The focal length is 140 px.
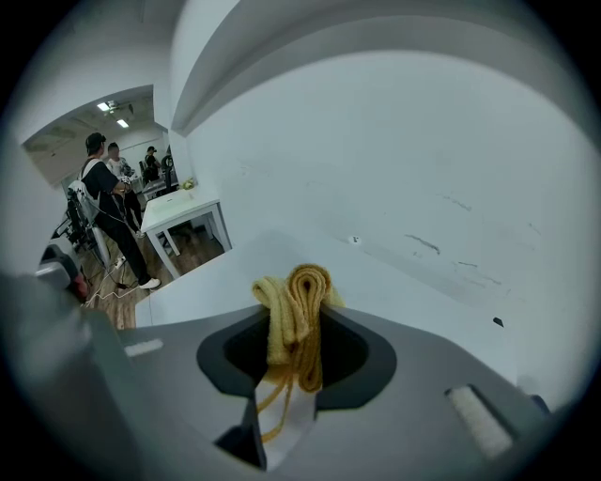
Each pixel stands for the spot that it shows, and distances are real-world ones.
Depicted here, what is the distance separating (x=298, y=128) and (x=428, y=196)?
339 mm

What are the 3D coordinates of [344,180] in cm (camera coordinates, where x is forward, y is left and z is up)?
(30.1, -9.9, 12.9)

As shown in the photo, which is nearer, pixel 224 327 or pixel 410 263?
pixel 224 327

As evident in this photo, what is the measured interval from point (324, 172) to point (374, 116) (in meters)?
0.16

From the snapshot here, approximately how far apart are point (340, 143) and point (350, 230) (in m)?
0.20

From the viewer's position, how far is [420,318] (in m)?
0.12

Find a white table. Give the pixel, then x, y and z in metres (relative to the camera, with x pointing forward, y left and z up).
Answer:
[184, 213], at (0.848, 0.839, 0.173)

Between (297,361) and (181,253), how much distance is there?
2240 mm

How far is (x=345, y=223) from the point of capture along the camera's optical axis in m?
0.35

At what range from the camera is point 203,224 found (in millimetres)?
1970

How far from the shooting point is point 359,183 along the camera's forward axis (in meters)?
0.28

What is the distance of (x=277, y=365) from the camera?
70 millimetres

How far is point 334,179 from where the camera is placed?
0.32 meters

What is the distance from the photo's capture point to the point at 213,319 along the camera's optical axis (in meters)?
0.07

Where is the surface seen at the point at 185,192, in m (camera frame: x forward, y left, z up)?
(1.053, 1.055, 0.417)

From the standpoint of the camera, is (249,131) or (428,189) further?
(249,131)

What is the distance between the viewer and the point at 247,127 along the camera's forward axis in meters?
0.44

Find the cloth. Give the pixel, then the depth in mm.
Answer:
[296, 306], 85 mm

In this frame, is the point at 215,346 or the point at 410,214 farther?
the point at 410,214
